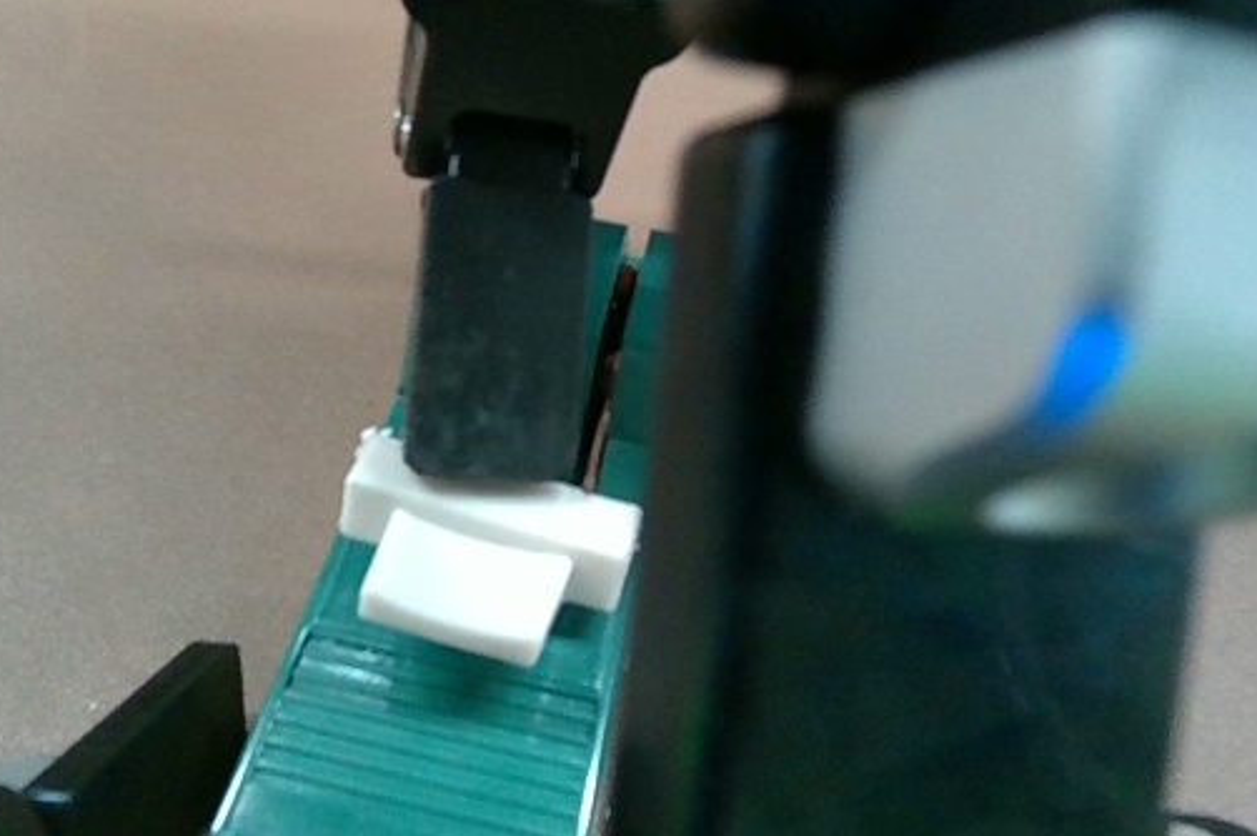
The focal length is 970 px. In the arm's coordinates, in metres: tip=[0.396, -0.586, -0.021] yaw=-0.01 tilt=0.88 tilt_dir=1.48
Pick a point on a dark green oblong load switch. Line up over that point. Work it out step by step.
Dark green oblong load switch: pixel (421, 742)
Spot straight below the gripper: (530, 692)
Gap right in the picture ≈ -0.014 m
Gap up in the picture ≈ -0.024 m
Picture right, in the arm's axes = (cos(yaw), sin(yaw)) = (cos(-0.01), sin(-0.01)) = (1.000, -0.010)
Picture up, in the arm's axes = (-sin(yaw), cos(yaw)) = (0.010, 1.000)
Move = gap right × picture right + gap up × picture up = -0.014 × (1.000, -0.010) + (-0.024) × (0.010, 1.000) = (-0.014, -0.024) m
New position = tip + move = (0.396, -0.586) + (-0.014, -0.024) = (0.382, -0.610) m
Distance to move = √((-0.014)² + (-0.024)²) = 0.028 m
Lined up already (within 0.02 m)? 0.028 ≥ 0.02, so no
